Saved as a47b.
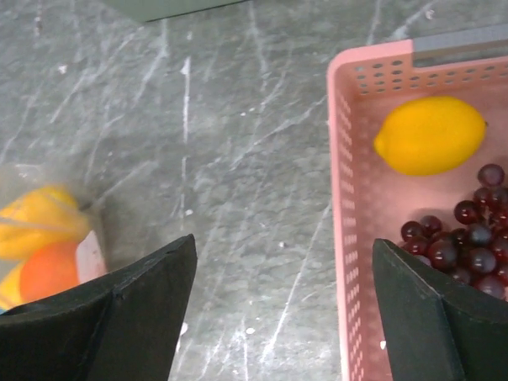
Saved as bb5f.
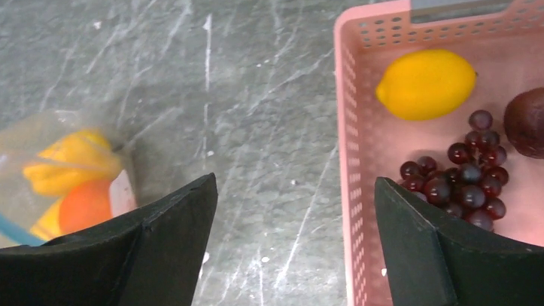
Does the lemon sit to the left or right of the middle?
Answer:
Right
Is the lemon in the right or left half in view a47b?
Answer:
Right
